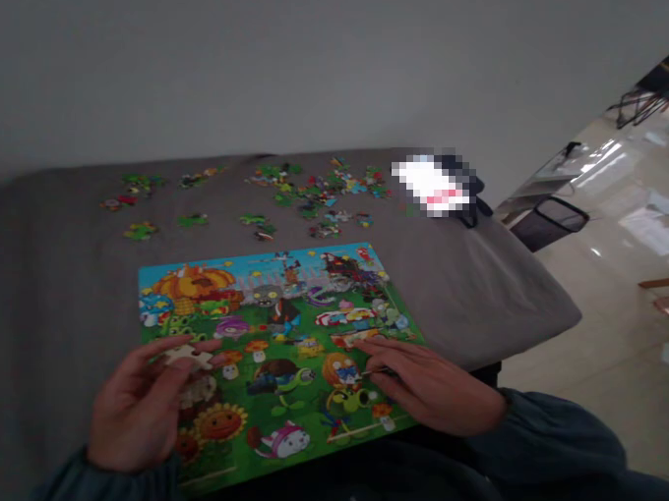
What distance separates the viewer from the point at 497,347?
37.9cm

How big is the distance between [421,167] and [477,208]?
146 millimetres

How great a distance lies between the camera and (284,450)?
267 mm

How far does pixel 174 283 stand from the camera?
37.4 centimetres

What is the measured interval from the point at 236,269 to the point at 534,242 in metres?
1.554

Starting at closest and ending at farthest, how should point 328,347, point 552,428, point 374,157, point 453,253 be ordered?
point 552,428 < point 328,347 < point 453,253 < point 374,157

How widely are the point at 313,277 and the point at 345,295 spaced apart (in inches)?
2.07

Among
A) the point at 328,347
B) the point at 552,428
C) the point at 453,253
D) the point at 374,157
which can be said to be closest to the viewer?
the point at 552,428

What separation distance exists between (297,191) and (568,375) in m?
1.459

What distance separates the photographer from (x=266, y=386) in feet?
1.006

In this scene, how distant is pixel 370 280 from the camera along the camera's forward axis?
42.0cm

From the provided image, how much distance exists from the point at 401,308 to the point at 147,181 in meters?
0.430

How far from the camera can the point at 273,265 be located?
0.417m

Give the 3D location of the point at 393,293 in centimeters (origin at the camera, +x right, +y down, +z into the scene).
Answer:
(7.9, 7.6, 41.3)

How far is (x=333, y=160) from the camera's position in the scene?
0.589 meters

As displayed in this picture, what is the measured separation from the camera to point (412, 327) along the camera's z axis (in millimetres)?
378

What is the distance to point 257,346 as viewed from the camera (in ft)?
1.096

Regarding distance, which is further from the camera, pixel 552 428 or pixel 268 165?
pixel 268 165

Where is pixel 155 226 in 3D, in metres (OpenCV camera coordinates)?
(-0.235, -0.040, 0.427)

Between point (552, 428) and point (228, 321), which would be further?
point (228, 321)

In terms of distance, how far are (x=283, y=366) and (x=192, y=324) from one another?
117 millimetres

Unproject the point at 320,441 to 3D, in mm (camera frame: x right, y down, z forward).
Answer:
(-13, 240, 276)

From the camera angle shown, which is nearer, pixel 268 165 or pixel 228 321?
pixel 228 321
